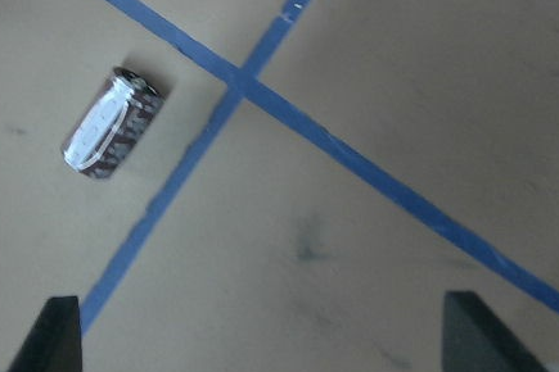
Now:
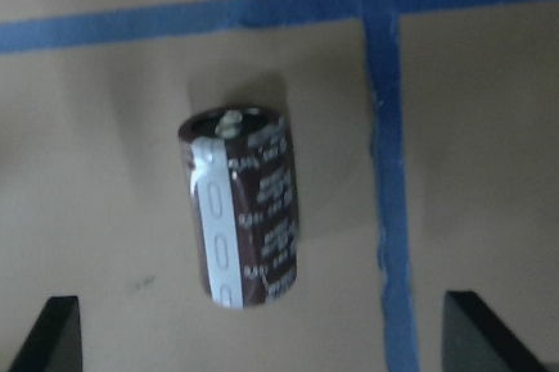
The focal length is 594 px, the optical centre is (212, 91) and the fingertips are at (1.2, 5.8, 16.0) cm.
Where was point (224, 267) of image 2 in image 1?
[83, 143]
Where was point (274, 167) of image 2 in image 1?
[145, 116]
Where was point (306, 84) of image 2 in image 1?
[184, 94]
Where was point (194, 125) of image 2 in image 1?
[122, 71]
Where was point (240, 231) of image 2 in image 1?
[108, 132]
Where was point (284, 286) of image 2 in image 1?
[102, 175]
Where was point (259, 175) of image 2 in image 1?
[137, 113]
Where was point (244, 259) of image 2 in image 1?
[99, 146]
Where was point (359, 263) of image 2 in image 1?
[138, 198]
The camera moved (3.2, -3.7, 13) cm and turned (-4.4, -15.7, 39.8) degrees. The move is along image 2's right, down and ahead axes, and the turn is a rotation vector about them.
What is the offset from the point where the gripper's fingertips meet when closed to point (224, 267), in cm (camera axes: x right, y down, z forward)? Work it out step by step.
In image 1: (83, 143)
Lens distortion: small
Without the rotation = (83, 143) rotated by (4.4, 15.7, -39.8) degrees = (282, 115)
Disparity in y = 115 - 267 = -152 px
Pixels from centre = 115 - 91 = 24 px
Depth = (focal length · move down - pixels from centre · move ahead) / disparity = (594 · (-3.7) - 24 · 13) / (-152) = (-2197.8 - 312) / (-152) = -2509.8 / (-152) = 16.5 cm
Right of the camera = (x - centre x) · depth / focal length = (224 - 212) · 16.5 / 594 = 0.3 cm
Down from the camera = (y - centre y) · depth / focal length = (267 - 91) · 16.5 / 594 = 4.9 cm
Offset = (right, down, depth) - fingertips = (0.3, 4.9, 16.5) - (1.2, 5.8, 16.0) = (-0.9, -0.9, 0.5) cm
Between the fingers? maybe
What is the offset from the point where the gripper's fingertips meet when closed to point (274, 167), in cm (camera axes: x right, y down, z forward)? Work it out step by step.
In image 1: (145, 116)
Lens distortion: small
Without the rotation = (145, 116) rotated by (4.4, 15.7, -39.8) degrees = (313, 56)
Disparity in y = 56 - 167 = -111 px
Pixels from centre = 56 - 91 = -35 px
Depth = (focal length · move down - pixels from centre · move ahead) / disparity = (594 · (-3.7) - (-35) · 13) / (-111) = (-2197.8 - (-455)) / (-111) = -1742.8 / (-111) = 15.7 cm
Right of the camera = (x - centre x) · depth / focal length = (274 - 212) · 15.7 / 594 = 1.6 cm
Down from the camera = (y - centre y) · depth / focal length = (167 - 91) · 15.7 / 594 = 2.0 cm
Offset = (right, down, depth) - fingertips = (1.6, 2.0, 15.7) - (1.2, 5.8, 16.0) = (0.4, -3.8, -0.3) cm
Between the fingers? no
